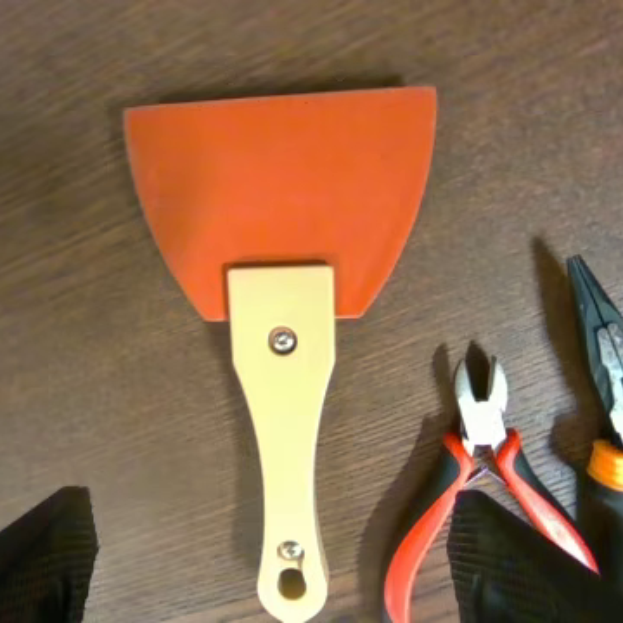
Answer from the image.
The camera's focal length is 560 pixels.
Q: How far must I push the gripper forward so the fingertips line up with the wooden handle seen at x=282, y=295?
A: roughly 10 cm
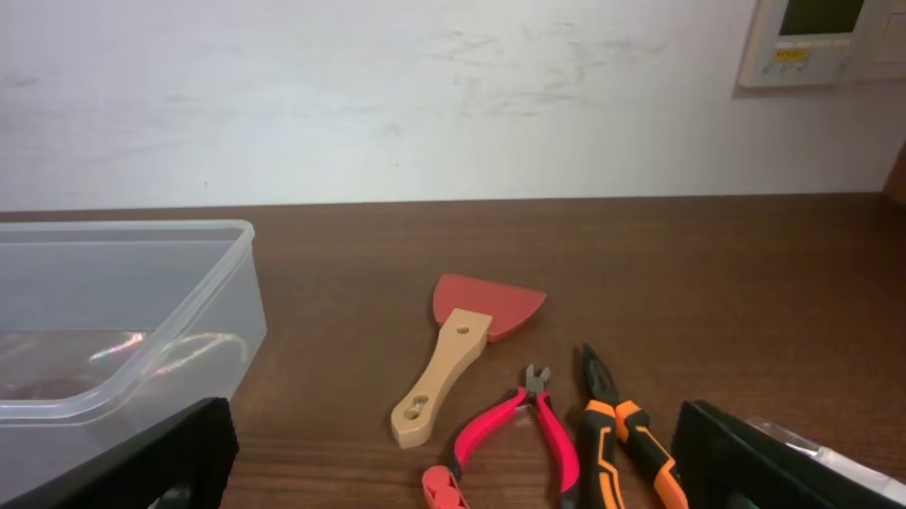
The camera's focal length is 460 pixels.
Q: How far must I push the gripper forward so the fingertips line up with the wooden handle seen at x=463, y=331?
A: roughly 24 cm
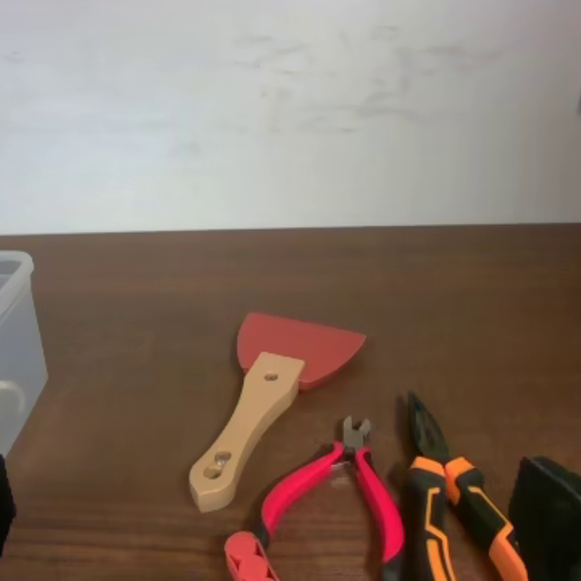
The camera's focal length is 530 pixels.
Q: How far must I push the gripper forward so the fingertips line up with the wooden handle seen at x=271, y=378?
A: roughly 24 cm
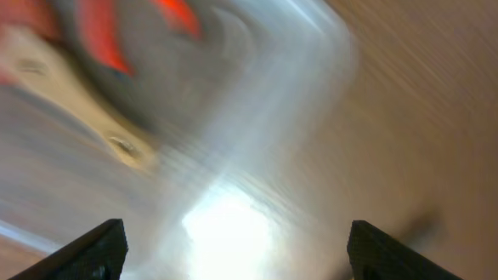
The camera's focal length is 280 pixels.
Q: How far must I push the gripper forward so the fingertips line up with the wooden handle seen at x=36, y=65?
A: roughly 12 cm
